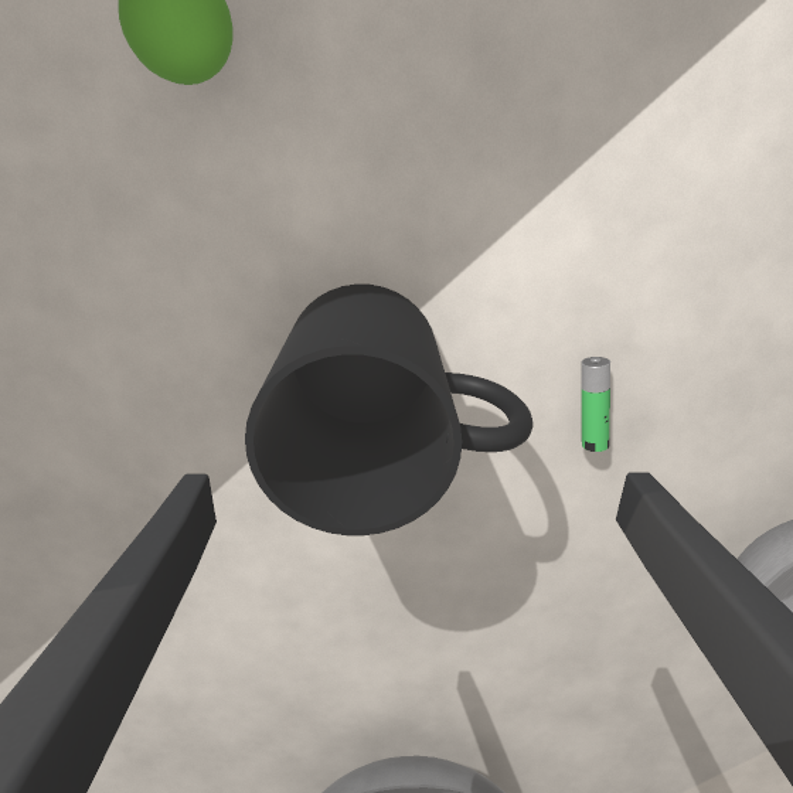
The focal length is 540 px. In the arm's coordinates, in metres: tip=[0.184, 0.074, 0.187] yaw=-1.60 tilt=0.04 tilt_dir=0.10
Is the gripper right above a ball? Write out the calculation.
Ball: pixel (179, 37)
Going straight down, the gripper lands at: (400, 328)
Gap right in the picture ~ -0.081 m
Gap up in the picture ~ 0.115 m
Picture right, in the arm's axes = (cos(yaw), sin(yaw)) = (cos(-1.60), sin(-1.60)) = (-0.029, -1.000)
Picture up, in the arm's axes = (-sin(yaw), cos(yaw)) = (1.000, -0.029)
Move = gap right * picture right + gap up * picture up = -0.081 * (-0.029, -1.000) + 0.115 * (1.000, -0.029) = (0.117, 0.078) m
Target = tip + move = (0.184, 0.074) + (0.117, 0.078) = (0.301, 0.152) m
Distance to move = sqrt(0.117**2 + 0.078**2) = 0.141 m
Lined up (within 0.02 m)? 0.141 >= 0.02, so no
